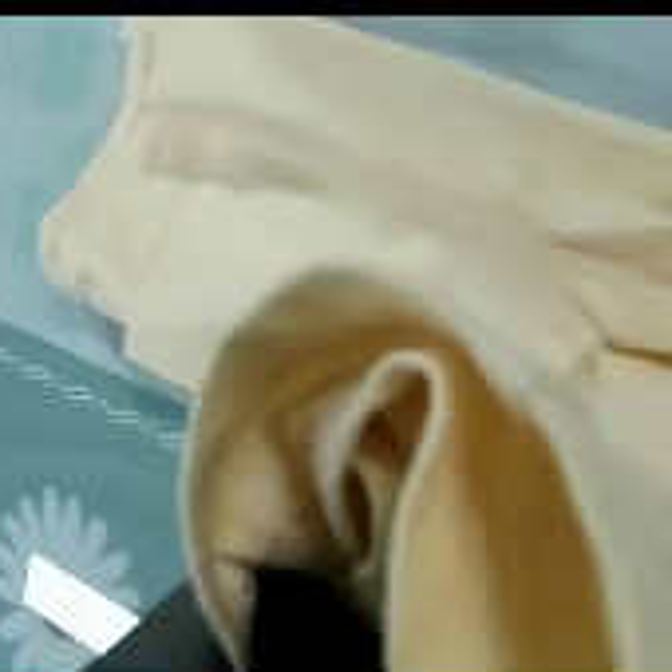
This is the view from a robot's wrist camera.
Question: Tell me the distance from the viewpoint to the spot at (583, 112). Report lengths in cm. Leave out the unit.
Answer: 33

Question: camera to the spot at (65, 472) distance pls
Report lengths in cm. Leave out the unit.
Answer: 47

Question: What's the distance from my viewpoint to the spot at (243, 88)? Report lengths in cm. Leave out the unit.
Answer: 40

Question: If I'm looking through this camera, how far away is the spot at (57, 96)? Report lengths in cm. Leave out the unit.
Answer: 46

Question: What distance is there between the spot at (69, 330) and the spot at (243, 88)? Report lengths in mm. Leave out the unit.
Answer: 156

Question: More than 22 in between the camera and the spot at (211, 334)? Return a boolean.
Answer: false

